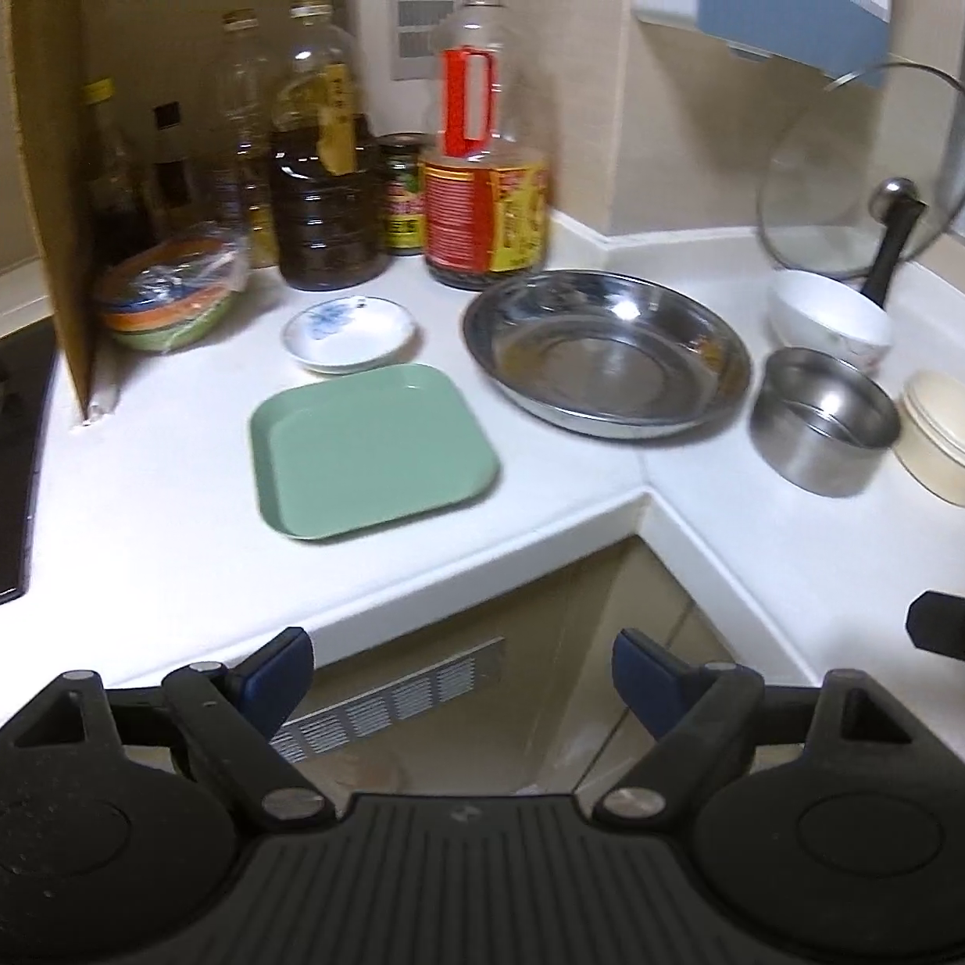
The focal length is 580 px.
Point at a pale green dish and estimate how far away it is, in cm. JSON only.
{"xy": [368, 449], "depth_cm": 36.7}
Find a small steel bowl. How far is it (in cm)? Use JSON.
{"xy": [820, 400], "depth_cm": 39.0}
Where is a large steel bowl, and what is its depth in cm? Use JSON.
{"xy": [602, 354], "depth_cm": 43.8}
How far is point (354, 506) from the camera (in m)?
0.331
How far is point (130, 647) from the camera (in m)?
0.269
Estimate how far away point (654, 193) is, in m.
0.465
